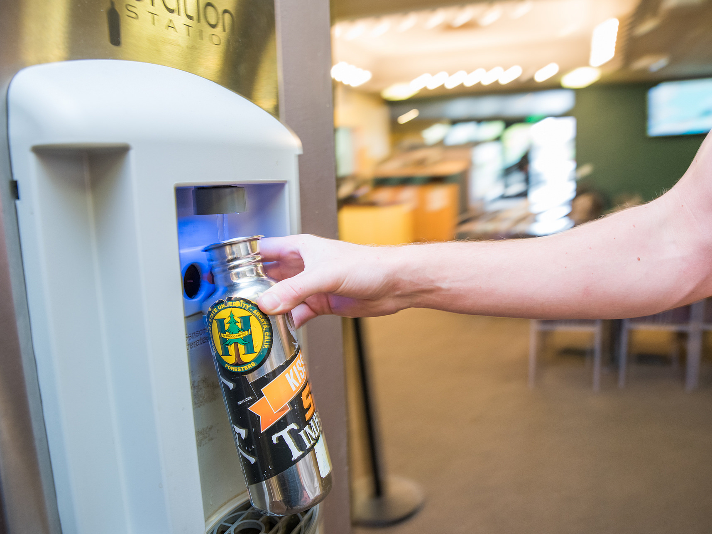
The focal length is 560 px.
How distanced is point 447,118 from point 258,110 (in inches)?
337

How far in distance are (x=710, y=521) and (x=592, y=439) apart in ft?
2.20

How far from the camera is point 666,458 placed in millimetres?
2440

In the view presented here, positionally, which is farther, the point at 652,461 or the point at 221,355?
the point at 652,461

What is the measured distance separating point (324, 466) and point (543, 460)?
212 cm

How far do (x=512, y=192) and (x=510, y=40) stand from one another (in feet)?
9.08

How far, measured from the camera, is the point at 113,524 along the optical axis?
0.62 m

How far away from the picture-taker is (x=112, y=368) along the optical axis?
2.00 ft

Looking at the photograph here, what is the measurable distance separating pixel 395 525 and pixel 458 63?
613cm

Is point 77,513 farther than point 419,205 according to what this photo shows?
No

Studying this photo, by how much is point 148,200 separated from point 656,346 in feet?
13.6

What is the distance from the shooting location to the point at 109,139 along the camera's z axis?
53cm

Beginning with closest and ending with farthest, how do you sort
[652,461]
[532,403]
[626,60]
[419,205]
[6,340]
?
[6,340] < [652,461] < [532,403] < [626,60] < [419,205]

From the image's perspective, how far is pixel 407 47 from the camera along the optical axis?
655 cm

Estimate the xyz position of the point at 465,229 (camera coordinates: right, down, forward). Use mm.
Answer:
(870, -298, 4388)

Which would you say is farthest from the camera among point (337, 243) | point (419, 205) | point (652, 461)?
point (419, 205)

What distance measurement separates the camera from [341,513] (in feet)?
3.82

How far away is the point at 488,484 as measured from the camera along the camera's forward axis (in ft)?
7.57

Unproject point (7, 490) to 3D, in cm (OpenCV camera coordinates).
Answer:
(-36, 23, 59)

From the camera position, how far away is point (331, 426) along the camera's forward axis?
112 centimetres

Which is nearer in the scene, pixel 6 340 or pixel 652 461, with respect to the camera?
pixel 6 340

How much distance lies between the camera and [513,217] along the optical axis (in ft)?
15.8

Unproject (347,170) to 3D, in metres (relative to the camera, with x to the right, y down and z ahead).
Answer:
(-0.11, -1.36, 7.90)
